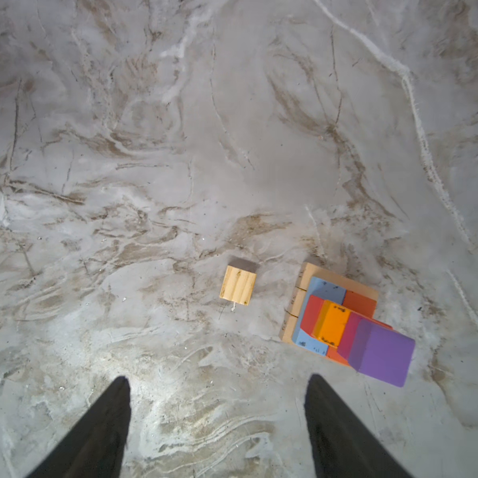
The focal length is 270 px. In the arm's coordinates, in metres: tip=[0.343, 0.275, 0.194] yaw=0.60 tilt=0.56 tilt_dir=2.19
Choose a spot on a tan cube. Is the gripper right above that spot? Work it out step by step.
Tan cube: pixel (239, 279)
Where the gripper would land: (218, 308)
Error right in the picture ~ 0.019 m
Error up in the picture ~ 0.028 m
Picture right, in the arm's axes = (cos(yaw), sin(yaw)) = (cos(0.60), sin(0.60)) = (0.825, 0.565)
Picture up, in the arm's axes = (-sin(yaw), cos(yaw)) = (-0.565, 0.825)
Move = error right * picture right + error up * picture up = 0.019 * (0.825, 0.565) + 0.028 * (-0.565, 0.825) = (0.000, 0.034) m
Target = tip + move = (0.343, 0.275) + (0.000, 0.034) = (0.343, 0.309) m
Length of the move = sqrt(0.000**2 + 0.034**2) = 0.034 m
Lined up (within 0.02 m)? 0.034 >= 0.02, so no
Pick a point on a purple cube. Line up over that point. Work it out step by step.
Purple cube: pixel (380, 357)
Where the gripper would land: (218, 308)
Error right in the picture ~ 0.101 m
Error up in the picture ~ -0.012 m
Picture right, in the arm's axes = (cos(yaw), sin(yaw)) = (cos(0.60), sin(0.60)) = (0.825, 0.565)
Picture up, in the arm's axes = (-sin(yaw), cos(yaw)) = (-0.565, 0.825)
Move = error right * picture right + error up * picture up = 0.101 * (0.825, 0.565) + (-0.012) * (-0.565, 0.825) = (0.090, 0.047) m
Target = tip + move = (0.343, 0.275) + (0.090, 0.047) = (0.433, 0.322) m
Length of the move = sqrt(0.090**2 + 0.047**2) = 0.102 m
Lined up to begin with (within 0.02 m)? 0.102 >= 0.02, so no
